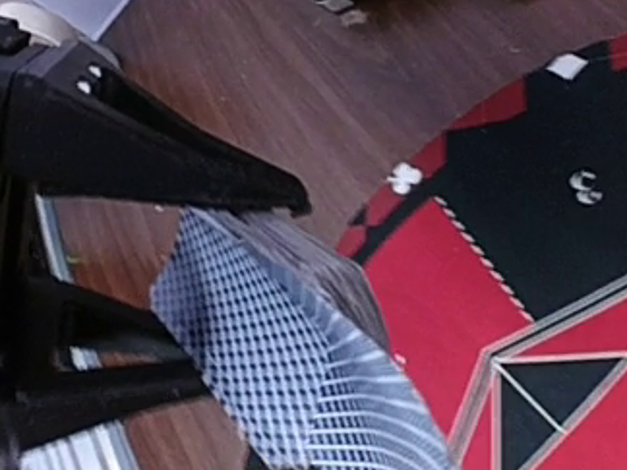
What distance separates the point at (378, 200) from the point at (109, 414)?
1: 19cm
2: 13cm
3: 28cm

1

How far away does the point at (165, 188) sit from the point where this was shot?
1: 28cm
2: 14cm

2

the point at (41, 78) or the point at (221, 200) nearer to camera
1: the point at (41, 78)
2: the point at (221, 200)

1

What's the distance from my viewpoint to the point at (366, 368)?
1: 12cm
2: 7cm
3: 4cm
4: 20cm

1

